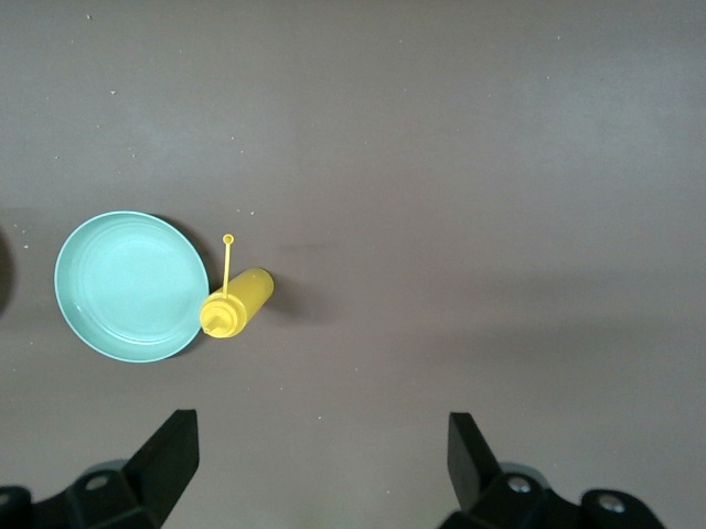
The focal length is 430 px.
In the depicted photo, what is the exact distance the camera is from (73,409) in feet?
1.966

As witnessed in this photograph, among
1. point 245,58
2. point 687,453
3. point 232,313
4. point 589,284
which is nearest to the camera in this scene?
point 232,313

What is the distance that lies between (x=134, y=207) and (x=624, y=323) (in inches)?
25.99

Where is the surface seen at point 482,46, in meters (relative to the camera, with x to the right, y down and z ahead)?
(0.152, -0.263, 0.507)

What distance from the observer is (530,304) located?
0.559 metres

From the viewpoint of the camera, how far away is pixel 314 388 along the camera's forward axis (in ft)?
1.922

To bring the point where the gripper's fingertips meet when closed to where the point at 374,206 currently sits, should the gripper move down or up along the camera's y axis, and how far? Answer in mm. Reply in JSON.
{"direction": "up", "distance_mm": 135}

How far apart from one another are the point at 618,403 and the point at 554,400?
8.8 centimetres

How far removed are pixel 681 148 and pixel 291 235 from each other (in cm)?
49.6

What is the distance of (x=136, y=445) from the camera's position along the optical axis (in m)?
0.607

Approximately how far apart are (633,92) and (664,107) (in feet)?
0.141

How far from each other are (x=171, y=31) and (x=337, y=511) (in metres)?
0.681

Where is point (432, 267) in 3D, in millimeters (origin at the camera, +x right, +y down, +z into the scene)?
(99, 1, 552)

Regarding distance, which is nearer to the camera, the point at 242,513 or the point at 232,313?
the point at 232,313

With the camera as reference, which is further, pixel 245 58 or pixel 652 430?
pixel 652 430

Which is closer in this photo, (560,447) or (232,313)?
(232,313)

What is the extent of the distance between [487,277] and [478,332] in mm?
75

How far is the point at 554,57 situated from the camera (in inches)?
19.97

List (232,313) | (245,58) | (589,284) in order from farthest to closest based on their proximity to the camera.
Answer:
1. (589,284)
2. (245,58)
3. (232,313)

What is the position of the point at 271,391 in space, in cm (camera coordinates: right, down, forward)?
(-11.6, 17.3, 58.8)

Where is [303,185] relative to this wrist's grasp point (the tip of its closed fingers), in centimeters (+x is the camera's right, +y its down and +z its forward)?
(-5.4, -16.1, 37.4)

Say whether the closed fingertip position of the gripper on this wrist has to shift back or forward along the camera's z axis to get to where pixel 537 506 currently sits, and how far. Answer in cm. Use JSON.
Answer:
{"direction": "back", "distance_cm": 6.8}

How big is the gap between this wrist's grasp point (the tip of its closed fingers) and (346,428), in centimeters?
46.3

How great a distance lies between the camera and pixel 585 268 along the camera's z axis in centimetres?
55.0

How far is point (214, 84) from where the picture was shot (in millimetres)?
519

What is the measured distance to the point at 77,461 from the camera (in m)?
0.613

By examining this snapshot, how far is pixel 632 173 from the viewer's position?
528 millimetres
